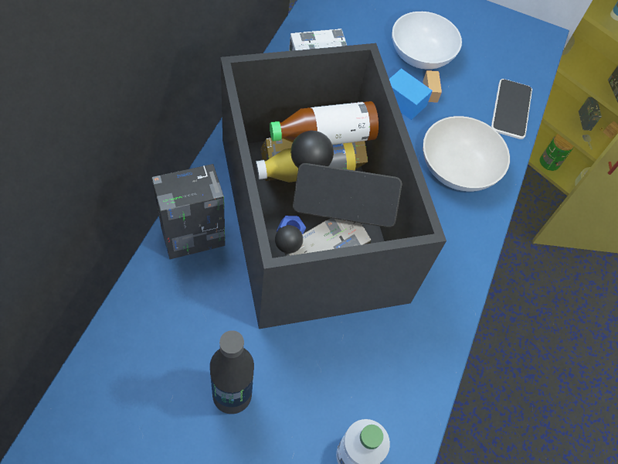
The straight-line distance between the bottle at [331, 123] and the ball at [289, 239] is 0.20 m.
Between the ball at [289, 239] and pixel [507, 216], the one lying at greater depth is pixel [507, 216].
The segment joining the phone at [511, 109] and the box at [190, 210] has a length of 0.71 m.
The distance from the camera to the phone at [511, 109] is 1.36 m.
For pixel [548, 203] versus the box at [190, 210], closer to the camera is the box at [190, 210].
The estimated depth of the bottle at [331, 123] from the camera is 1.06 m.
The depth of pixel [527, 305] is 2.17 m.
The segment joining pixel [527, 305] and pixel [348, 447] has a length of 1.42 m.
